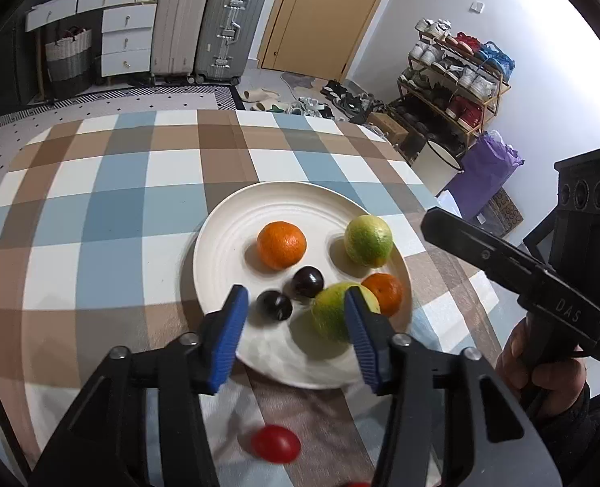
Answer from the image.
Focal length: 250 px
1. Checking: how far is the table at (x=100, y=200) from the white plate at (x=229, y=224)?
14.4 cm
2. Tell me the distance between the point at (x=367, y=345) and the point at (x=245, y=403).
11.5 cm
3. What distance separates the point at (x=203, y=83) from the camera?
129.1 cm
4. What distance is there between the point at (x=344, y=78) and the point at (x=203, y=83)?
151.0 cm
